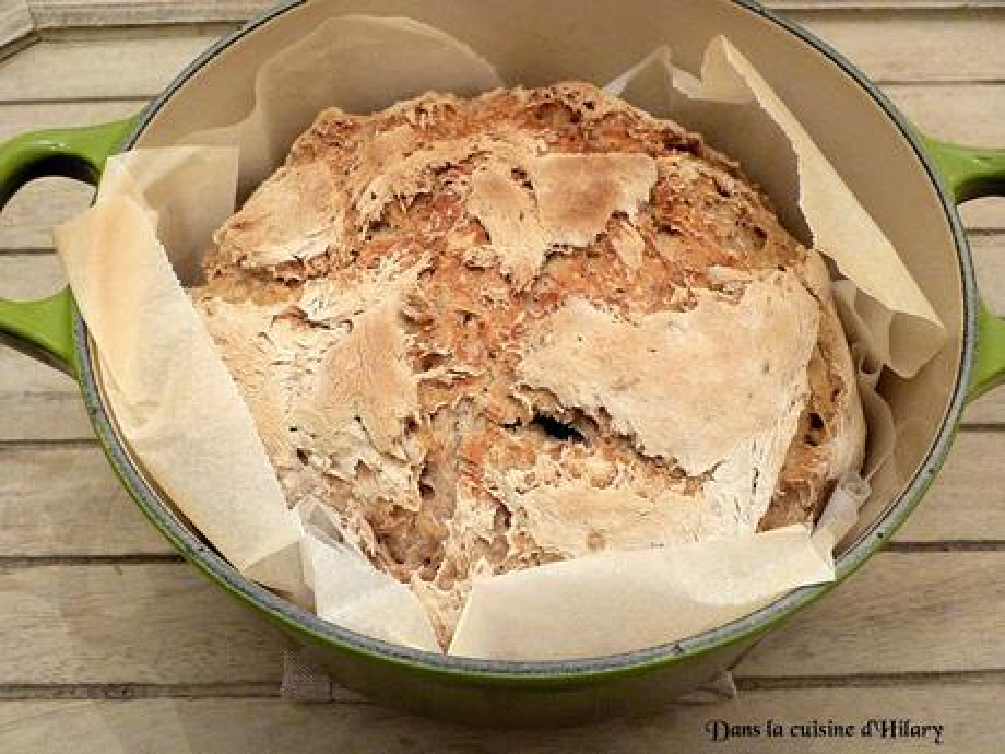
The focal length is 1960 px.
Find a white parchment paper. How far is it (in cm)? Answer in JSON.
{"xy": [306, 540], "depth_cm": 53.7}
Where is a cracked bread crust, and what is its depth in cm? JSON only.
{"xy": [527, 339], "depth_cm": 57.0}
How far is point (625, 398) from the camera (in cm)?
55.9
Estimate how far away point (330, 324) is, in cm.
58.3
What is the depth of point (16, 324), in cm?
56.2
